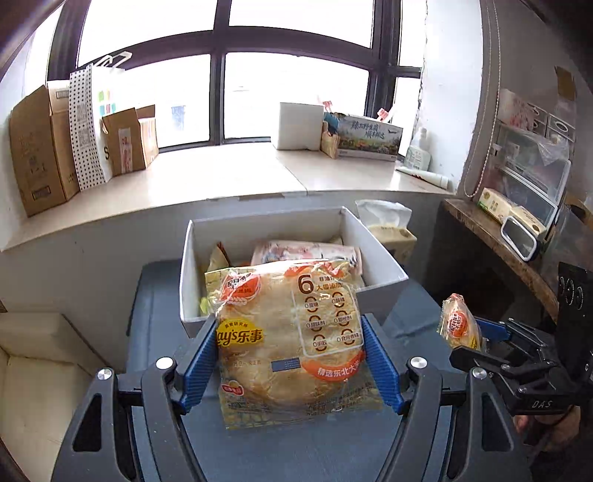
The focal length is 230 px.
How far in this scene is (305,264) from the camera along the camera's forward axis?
0.126 m

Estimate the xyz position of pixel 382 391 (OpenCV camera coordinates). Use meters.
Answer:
(0.037, 0.056, 0.078)

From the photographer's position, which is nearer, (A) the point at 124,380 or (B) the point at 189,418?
(A) the point at 124,380

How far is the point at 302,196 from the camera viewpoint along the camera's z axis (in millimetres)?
466

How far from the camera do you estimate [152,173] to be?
1.764 feet

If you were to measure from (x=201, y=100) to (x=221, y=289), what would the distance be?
3.035ft

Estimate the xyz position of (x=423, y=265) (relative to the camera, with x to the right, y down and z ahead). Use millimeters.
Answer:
(512, 34, 790)

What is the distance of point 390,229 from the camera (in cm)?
45.9

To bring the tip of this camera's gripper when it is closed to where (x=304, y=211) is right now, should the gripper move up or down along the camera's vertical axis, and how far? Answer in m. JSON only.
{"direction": "up", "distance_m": 0.118}

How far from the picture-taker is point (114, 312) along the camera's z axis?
47.9 cm

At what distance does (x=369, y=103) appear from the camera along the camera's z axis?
2.857ft

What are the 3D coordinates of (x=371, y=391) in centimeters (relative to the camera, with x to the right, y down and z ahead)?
(4.1, 7.0, 9.8)

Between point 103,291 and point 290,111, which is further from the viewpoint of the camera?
point 290,111

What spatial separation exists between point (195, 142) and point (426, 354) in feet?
3.330

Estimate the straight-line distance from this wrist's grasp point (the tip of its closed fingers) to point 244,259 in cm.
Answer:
31.2

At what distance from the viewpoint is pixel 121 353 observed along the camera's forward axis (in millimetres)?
593

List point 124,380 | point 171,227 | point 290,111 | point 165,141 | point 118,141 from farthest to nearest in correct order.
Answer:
point 165,141, point 290,111, point 118,141, point 171,227, point 124,380

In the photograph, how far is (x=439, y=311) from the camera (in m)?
0.388

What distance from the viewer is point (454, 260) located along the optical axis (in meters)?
0.868

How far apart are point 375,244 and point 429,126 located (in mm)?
668

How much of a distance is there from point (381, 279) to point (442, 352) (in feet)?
0.606

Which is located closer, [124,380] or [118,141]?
[124,380]

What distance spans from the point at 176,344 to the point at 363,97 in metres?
1.200

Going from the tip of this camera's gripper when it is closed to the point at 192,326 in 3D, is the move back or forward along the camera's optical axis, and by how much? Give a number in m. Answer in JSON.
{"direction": "forward", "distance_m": 0.082}

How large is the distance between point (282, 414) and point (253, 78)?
1023 millimetres

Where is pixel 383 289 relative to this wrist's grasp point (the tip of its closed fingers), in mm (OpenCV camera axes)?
(116, 7, 144)

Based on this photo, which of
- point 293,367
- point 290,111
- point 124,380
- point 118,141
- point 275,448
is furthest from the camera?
point 290,111
